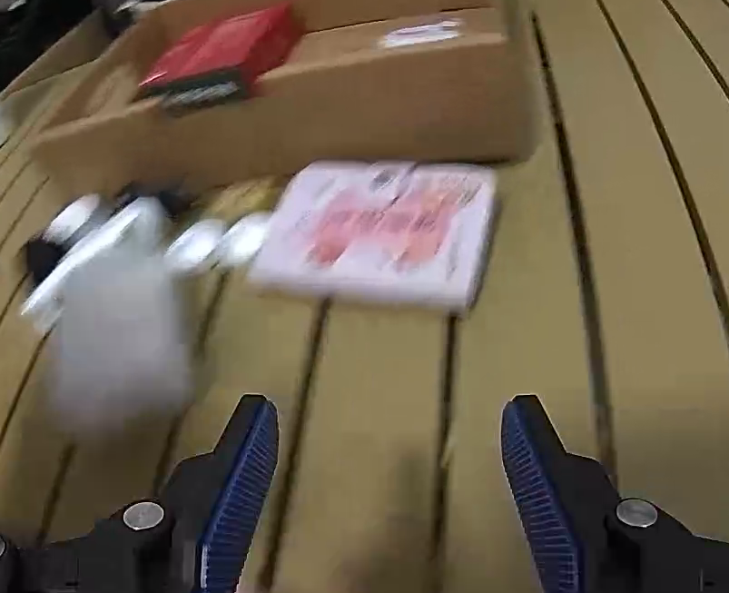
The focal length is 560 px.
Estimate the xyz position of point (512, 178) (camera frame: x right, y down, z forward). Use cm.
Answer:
(7.7, -6.1, 27.8)

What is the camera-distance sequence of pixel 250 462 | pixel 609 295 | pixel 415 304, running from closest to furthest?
pixel 250 462, pixel 609 295, pixel 415 304

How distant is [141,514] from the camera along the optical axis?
79mm

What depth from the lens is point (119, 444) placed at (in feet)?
0.77

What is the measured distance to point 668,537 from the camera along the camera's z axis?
0.217 ft

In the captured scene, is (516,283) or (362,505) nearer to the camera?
(362,505)

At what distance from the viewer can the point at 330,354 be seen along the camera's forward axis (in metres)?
0.24

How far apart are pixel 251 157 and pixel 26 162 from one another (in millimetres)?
319

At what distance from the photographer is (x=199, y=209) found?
0.33 meters

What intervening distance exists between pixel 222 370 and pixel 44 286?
13.8cm

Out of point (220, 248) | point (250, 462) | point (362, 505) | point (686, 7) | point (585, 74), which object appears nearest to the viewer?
point (250, 462)

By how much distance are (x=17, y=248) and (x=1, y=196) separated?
0.383 ft

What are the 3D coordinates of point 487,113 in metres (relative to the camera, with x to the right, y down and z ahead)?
(0.061, -0.091, 0.263)

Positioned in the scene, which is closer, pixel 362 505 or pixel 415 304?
pixel 362 505

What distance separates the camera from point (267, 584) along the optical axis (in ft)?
0.59

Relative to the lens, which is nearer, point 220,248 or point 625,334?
point 625,334

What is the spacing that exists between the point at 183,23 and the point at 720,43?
1.480 feet

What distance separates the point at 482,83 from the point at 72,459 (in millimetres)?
269

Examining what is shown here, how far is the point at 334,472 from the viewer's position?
203 mm

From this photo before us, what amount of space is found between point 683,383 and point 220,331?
0.673ft

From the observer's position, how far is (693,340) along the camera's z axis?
195 mm

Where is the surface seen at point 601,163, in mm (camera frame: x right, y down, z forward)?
(124, -68, 267)

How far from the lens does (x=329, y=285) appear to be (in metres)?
0.25
